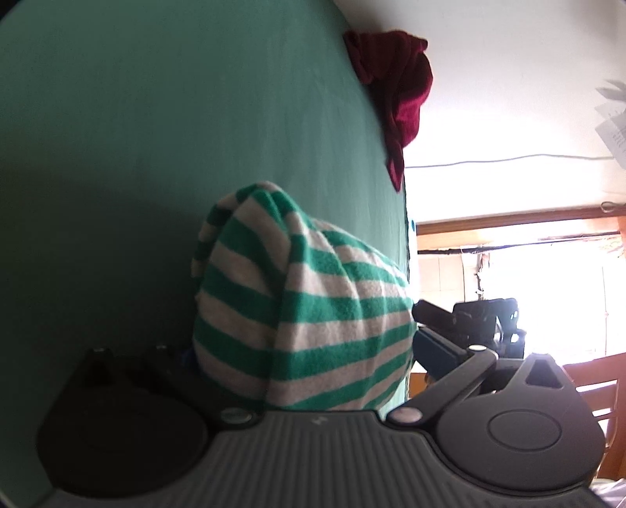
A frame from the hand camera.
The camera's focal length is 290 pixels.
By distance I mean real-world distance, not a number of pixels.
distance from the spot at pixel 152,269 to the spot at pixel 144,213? about 26 mm
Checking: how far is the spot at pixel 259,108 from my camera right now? about 197 mm
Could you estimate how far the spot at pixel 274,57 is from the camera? about 218 mm
